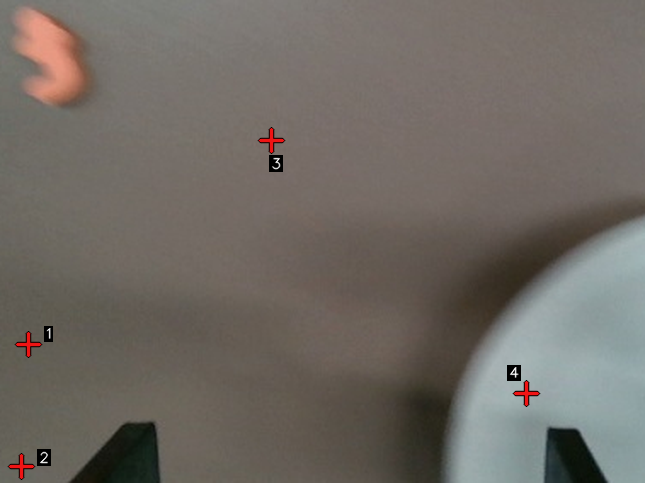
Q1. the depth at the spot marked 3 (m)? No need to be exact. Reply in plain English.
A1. Roughly 0.25 m from the viewpoint.

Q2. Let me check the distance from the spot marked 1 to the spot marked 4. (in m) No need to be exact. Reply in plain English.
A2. Just about 0.20 m.

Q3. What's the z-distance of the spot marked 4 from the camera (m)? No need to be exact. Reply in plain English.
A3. 0.25 m or so.

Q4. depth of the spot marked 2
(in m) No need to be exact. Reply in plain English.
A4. Maybe 0.29 m.

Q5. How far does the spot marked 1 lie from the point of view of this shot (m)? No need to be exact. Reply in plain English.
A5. Somewhere near 0.27 m.

